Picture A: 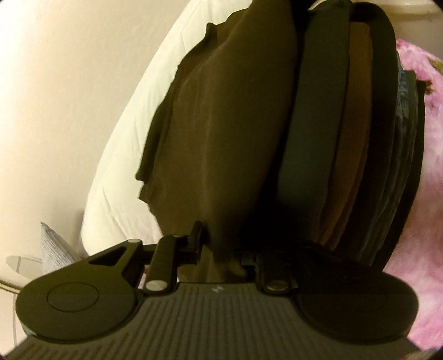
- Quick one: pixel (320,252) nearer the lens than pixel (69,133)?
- Yes.
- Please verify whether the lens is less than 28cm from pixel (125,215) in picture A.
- No.
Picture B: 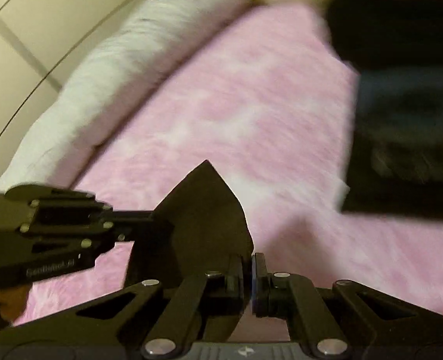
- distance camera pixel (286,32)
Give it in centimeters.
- About 51.7cm.
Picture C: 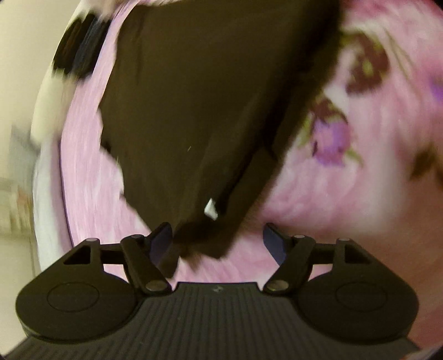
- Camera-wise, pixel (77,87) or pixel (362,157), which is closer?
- Pixel (362,157).
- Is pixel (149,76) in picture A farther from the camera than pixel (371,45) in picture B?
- Yes.
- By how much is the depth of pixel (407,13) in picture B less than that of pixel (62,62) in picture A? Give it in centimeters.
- 27.8cm.
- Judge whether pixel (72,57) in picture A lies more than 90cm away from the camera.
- No.
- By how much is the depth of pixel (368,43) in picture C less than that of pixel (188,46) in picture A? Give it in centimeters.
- 29.3cm.
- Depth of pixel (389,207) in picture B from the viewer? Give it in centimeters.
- About 20.4cm.
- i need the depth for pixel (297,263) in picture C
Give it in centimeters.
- About 7.1cm.
